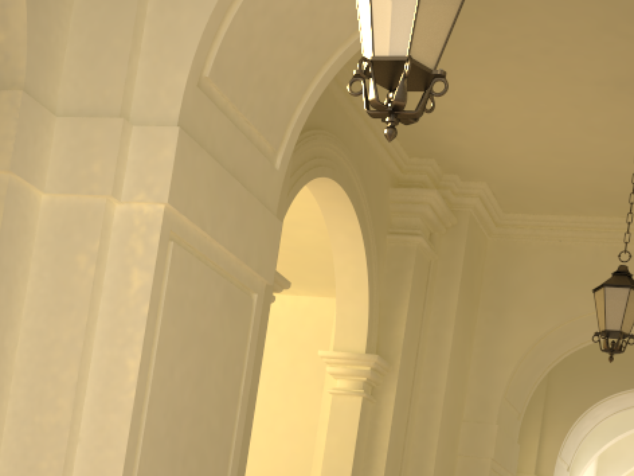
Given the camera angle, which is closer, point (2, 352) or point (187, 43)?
point (2, 352)

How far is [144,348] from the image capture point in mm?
6462

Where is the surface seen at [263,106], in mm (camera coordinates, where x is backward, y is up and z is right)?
(-7685, 771, -317)

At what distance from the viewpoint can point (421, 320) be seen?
13.8 metres

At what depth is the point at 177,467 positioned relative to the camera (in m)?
6.81

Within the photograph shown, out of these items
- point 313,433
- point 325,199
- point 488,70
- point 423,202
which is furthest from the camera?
point 313,433

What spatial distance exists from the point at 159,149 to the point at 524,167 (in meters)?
7.41

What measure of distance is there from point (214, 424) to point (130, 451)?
0.98m

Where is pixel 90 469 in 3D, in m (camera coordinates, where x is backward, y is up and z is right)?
(-6.31, -1.22, -1.22)

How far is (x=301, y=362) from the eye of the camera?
2041 cm

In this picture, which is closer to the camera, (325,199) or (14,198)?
(14,198)

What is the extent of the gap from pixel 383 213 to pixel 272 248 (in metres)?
5.64

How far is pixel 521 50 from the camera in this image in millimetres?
10978

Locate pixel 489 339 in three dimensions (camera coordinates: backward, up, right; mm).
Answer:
(-14663, -1216, 2131)

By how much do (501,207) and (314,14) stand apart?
7.48 metres

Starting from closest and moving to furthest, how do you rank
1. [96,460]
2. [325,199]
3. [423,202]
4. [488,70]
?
[96,460] → [488,70] → [325,199] → [423,202]

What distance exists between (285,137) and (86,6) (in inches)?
60.7

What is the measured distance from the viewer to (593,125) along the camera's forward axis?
12.2 metres

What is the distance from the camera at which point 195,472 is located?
7004 mm

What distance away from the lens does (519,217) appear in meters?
14.8

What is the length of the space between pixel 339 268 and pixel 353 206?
85cm

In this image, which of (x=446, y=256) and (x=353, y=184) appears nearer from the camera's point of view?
(x=353, y=184)

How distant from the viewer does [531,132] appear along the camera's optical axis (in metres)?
12.6
